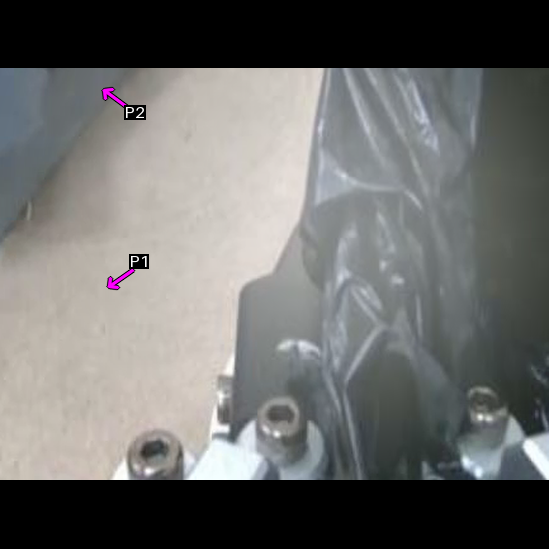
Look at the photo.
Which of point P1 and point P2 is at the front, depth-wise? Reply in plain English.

Point P1.

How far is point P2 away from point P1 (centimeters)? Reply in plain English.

Roughly 28.0 centimeters in a straight line.

